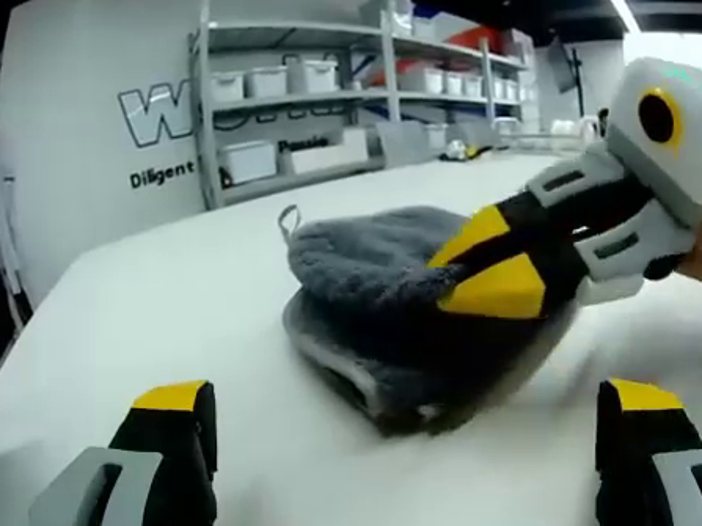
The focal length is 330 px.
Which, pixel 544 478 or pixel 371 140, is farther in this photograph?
pixel 371 140

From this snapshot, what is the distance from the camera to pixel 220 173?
86.12 inches

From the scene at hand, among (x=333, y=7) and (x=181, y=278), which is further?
(x=333, y=7)

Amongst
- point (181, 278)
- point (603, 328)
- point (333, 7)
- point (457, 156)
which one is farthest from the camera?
point (333, 7)

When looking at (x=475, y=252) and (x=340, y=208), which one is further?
(x=340, y=208)

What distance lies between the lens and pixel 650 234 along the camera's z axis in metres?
0.112

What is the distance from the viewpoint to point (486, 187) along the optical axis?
690mm

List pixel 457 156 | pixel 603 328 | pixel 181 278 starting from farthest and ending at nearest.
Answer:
1. pixel 457 156
2. pixel 181 278
3. pixel 603 328

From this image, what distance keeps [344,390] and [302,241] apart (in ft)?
0.377

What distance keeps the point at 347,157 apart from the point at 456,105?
78.07 inches

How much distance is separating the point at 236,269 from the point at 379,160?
7.931ft

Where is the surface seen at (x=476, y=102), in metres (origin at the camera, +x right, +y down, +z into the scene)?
(1.498, -1.974, 3.549)

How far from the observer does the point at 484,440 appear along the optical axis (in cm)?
13.0

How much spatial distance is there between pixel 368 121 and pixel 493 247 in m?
3.229

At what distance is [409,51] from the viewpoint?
9.339 feet

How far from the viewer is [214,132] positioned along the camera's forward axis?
2339 mm

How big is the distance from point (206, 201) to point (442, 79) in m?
2.443

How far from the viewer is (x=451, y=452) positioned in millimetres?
129

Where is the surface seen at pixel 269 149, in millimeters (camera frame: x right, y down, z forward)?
(-615, -805, 2288)

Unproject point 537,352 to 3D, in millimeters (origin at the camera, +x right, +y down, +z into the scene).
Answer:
(112, 57, 176)

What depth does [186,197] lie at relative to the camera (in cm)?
233.6

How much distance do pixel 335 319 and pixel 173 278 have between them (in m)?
0.313

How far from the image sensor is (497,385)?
0.531ft
